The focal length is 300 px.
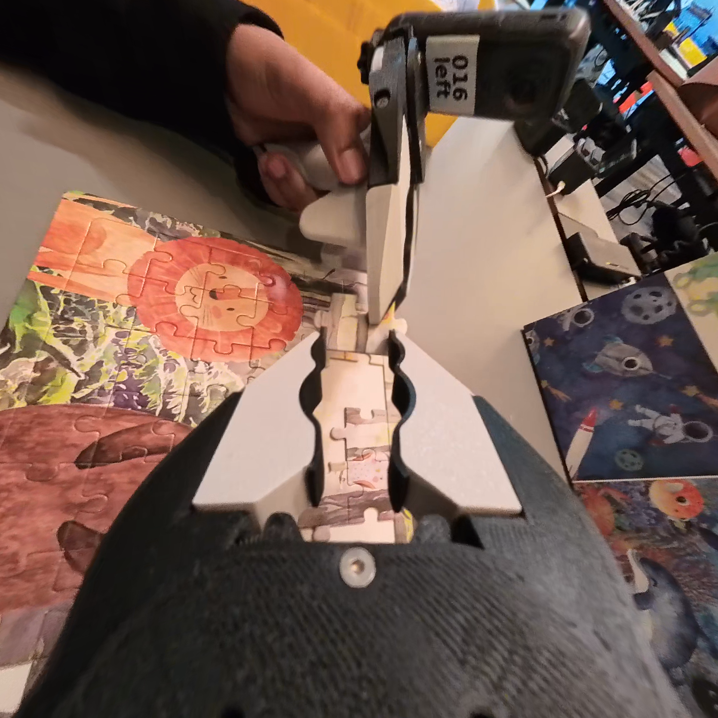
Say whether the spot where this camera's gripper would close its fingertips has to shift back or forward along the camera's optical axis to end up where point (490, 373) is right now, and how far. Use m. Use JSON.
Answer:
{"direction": "forward", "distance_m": 0.119}

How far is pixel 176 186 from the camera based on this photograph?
0.206 meters

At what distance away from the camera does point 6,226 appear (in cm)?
15.6

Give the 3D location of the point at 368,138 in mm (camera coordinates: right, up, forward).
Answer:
(5, 121, 165)

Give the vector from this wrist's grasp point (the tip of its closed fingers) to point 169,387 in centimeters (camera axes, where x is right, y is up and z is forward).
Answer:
(-10.1, -2.9, 0.8)

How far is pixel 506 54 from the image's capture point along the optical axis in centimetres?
15.9

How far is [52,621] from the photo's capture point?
0.379 ft

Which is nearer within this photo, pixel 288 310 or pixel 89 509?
pixel 89 509

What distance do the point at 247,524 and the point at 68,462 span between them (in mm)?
129

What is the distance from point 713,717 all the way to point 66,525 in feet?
1.234

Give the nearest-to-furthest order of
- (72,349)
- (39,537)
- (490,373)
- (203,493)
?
(203,493) → (39,537) → (72,349) → (490,373)

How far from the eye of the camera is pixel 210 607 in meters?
0.045

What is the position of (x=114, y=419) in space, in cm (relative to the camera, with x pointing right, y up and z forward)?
(-11.9, -2.9, 14.6)

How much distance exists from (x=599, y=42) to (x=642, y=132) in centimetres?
73.2

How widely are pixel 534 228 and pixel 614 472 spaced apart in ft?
1.057

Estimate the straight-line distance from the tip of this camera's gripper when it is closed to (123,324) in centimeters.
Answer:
12.7

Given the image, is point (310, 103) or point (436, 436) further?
point (310, 103)

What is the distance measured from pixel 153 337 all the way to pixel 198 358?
2.5 centimetres

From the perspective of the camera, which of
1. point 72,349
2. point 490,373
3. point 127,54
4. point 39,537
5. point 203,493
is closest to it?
point 203,493

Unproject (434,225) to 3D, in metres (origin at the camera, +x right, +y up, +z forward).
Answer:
(0.080, 0.142, 0.320)

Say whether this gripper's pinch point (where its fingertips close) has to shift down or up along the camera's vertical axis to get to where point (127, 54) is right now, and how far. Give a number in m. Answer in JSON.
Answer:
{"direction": "up", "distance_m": 0.166}

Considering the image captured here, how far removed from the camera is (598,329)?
264mm

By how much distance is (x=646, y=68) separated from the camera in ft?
5.268

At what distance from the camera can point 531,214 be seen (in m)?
0.426

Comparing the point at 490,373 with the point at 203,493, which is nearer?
the point at 203,493

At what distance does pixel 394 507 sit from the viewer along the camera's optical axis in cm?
18.6

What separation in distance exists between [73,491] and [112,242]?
13.4 cm
